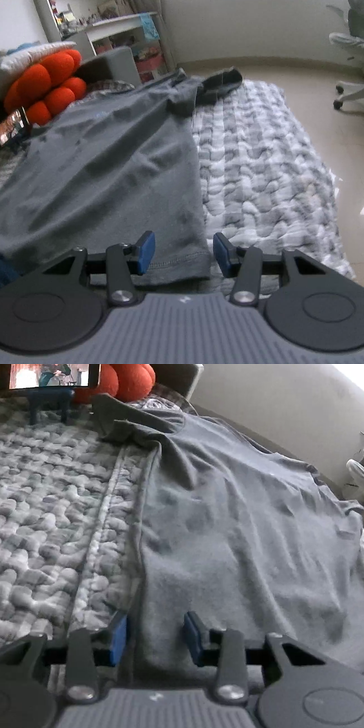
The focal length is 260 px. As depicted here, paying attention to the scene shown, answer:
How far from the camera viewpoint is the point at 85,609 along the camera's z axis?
0.531 ft

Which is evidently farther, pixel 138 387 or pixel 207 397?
pixel 207 397

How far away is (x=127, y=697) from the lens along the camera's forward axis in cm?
5.9

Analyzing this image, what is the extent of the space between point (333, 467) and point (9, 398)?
2654 mm

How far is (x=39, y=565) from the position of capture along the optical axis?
0.18m

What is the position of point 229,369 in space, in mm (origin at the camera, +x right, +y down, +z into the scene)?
(440, -1499, 1776)

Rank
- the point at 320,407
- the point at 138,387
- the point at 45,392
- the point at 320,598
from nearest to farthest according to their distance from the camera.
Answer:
the point at 320,598, the point at 45,392, the point at 138,387, the point at 320,407

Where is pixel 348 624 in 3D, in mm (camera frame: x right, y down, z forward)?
(208, 92, 257)

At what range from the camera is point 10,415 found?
0.31 m

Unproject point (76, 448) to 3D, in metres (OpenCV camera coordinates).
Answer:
(-0.141, -0.137, 0.314)

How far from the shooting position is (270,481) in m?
0.40

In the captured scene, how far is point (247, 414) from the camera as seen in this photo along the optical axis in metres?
2.03

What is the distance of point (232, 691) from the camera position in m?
0.06

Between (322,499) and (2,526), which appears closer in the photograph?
(2,526)

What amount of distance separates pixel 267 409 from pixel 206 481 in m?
2.15

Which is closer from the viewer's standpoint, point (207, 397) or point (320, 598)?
point (320, 598)

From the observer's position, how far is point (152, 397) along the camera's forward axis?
0.59m

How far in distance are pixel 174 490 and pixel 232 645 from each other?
0.20m

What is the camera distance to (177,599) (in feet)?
0.58

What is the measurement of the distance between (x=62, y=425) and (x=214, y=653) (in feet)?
1.31

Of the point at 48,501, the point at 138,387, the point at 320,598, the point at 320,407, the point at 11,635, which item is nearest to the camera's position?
the point at 11,635

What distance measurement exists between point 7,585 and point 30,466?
0.17 metres
